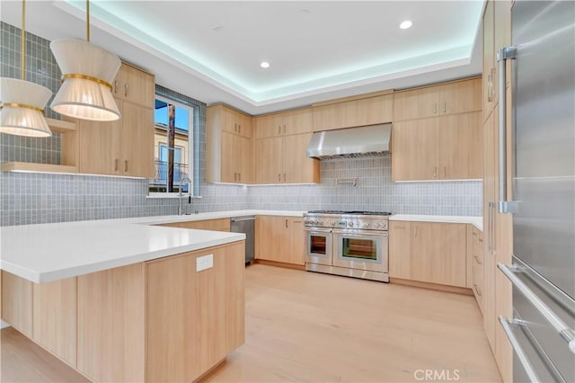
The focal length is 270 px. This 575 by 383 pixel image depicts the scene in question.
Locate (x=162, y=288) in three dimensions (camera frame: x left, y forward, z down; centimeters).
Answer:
(64, 140, 49)

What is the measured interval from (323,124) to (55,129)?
11.1ft

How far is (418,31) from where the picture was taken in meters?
2.96

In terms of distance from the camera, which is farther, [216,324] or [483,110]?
[483,110]

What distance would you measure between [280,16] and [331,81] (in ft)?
5.26

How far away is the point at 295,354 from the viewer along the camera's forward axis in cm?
202

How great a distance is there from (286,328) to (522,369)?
5.39 ft

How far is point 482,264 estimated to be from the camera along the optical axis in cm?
227

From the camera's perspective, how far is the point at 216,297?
5.60ft

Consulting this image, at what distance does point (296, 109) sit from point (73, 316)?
404cm

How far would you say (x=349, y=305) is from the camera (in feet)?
9.61

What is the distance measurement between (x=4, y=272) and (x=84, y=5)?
243 cm

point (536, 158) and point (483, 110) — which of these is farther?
point (483, 110)

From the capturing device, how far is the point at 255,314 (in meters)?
2.69

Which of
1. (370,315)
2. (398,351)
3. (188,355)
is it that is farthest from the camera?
(370,315)

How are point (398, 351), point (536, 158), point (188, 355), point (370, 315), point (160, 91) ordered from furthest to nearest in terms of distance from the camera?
point (160, 91) → point (370, 315) → point (398, 351) → point (188, 355) → point (536, 158)

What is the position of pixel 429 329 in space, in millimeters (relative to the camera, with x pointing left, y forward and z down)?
(-1250, 2395, 1210)

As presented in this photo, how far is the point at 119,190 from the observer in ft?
10.7

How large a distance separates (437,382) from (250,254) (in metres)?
3.26

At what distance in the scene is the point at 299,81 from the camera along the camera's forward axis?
14.0ft

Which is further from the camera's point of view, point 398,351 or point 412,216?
point 412,216

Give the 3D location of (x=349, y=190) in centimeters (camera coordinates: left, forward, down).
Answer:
(-104, 454, -2)

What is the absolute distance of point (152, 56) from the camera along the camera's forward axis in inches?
113
